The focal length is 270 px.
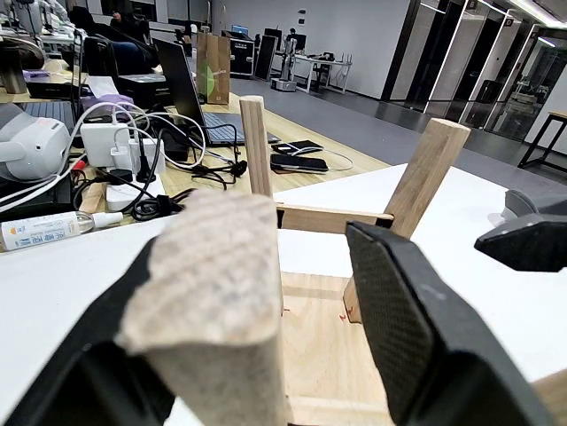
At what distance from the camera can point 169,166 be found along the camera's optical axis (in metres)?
0.63

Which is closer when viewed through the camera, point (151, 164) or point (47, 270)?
point (47, 270)

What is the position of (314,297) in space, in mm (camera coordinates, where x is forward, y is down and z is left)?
(317, 92, -38)

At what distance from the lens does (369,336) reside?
0.08 meters

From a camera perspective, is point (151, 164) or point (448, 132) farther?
point (151, 164)

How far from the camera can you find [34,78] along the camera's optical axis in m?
1.02

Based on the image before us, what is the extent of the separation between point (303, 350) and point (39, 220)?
1.226 ft

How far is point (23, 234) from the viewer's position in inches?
13.33

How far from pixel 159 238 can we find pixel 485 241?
14.8cm

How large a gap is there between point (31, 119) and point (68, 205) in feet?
0.53

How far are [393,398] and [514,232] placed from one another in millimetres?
116

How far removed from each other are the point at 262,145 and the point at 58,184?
44.3 centimetres

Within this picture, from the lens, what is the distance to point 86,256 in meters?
0.36

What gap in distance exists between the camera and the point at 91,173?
1.661ft

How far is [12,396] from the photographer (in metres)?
0.22

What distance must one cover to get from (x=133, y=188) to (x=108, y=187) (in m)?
0.04

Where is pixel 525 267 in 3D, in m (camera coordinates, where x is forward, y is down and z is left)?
(0.137, 0.025, -0.125)

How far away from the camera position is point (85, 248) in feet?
1.20

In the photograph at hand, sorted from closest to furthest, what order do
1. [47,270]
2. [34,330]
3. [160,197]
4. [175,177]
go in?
[34,330]
[47,270]
[160,197]
[175,177]

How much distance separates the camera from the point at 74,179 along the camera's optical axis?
485 millimetres

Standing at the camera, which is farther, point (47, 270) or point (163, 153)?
point (163, 153)

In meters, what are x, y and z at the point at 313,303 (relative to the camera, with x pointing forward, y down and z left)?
(0.310, 0.096, -0.036)

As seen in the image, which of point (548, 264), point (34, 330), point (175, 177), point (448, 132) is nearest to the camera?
point (548, 264)
